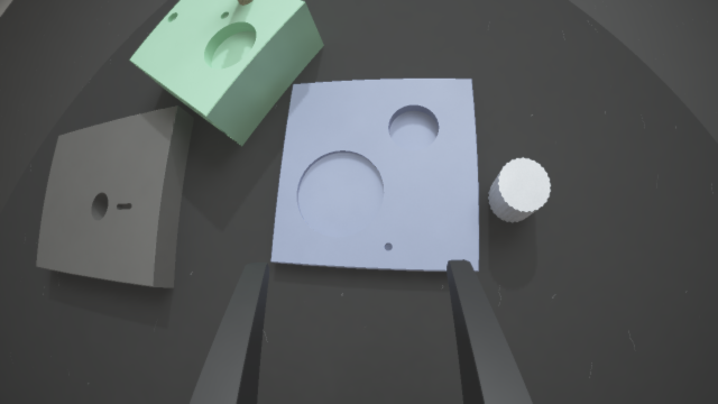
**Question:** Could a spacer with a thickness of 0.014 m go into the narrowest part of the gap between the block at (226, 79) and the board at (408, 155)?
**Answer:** no

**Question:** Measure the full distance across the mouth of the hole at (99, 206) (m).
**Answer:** around 0.022 m

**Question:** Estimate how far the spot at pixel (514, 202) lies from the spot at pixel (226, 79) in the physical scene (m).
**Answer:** around 0.169 m

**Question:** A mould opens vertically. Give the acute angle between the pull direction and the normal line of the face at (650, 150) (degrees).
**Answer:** around 0 deg

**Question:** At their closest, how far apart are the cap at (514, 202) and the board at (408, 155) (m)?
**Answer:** around 0.007 m

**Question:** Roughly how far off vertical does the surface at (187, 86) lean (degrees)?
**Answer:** around 90 deg

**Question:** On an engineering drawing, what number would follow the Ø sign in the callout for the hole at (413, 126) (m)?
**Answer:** around 0.029 m

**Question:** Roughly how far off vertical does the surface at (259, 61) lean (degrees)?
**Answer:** around 1 deg

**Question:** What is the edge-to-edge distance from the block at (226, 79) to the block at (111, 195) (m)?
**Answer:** around 0.004 m

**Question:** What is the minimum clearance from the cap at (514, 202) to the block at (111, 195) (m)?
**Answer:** around 0.199 m

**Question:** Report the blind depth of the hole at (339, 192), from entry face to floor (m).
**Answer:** around 0.003 m

